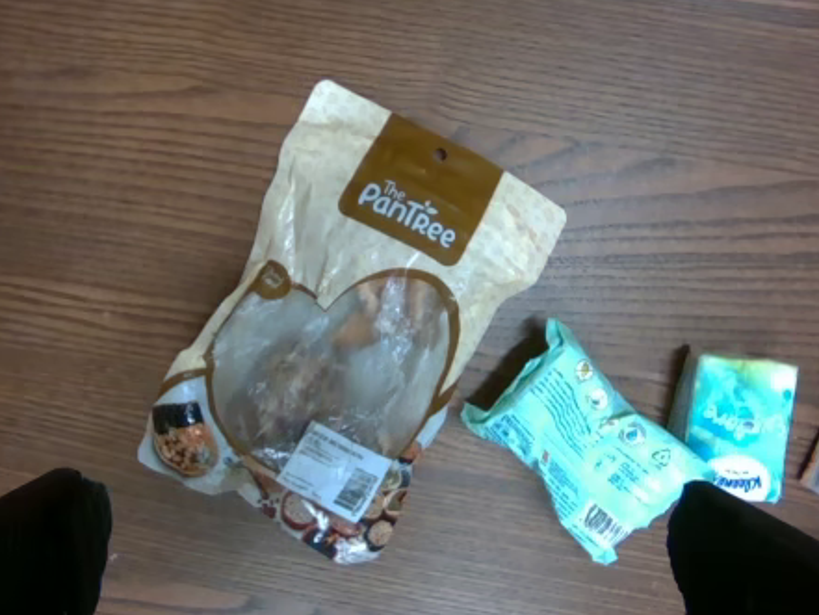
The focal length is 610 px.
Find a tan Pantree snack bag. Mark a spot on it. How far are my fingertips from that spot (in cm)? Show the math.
Where the fingertips would meet: pixel (376, 506), depth ≈ 9.5 cm
Tan Pantree snack bag: pixel (407, 235), depth ≈ 30.5 cm
Forward = object depth − fingertip depth = 30.5 − 9.5 = 21.0 cm
Right of the fingertips ≈ 1.3 cm
Down from the fingertips ≈ -6.3 cm
Distance = √(forward² + right² + down²) = √(21.0² + 1.3² + (-6.3)²) = 22.0 cm
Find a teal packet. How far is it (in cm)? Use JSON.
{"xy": [613, 467], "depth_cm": 31.0}
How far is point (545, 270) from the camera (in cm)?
33.6
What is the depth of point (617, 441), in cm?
31.0
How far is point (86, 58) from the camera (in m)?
0.342
